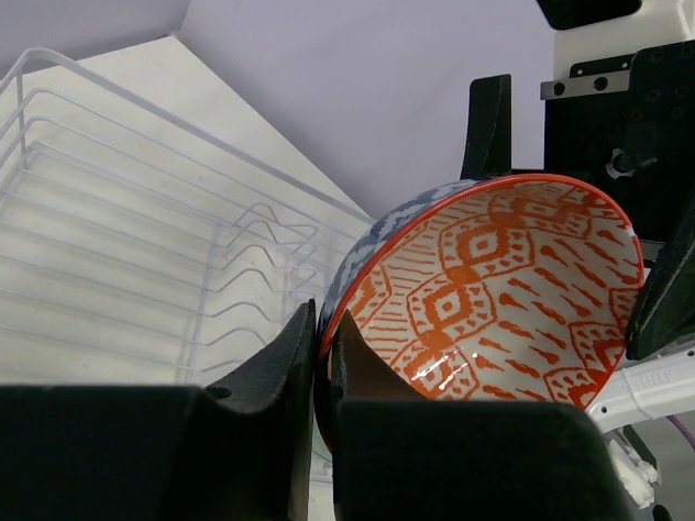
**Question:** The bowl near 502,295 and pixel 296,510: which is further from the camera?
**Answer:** the bowl near 502,295

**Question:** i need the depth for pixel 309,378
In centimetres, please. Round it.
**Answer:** ~9 cm

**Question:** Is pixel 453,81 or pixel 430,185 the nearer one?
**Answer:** pixel 453,81

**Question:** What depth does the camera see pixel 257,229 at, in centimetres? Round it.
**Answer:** ~57 cm

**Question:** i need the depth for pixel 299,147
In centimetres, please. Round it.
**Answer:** ~76 cm

